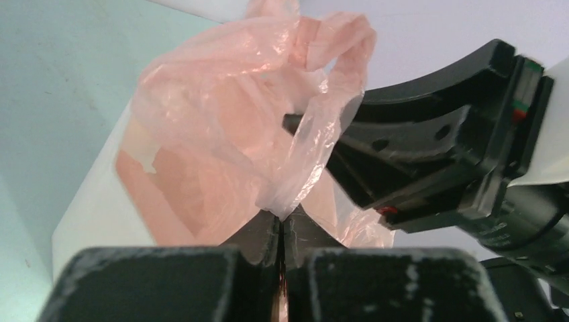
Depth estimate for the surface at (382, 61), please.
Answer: about 74.2cm
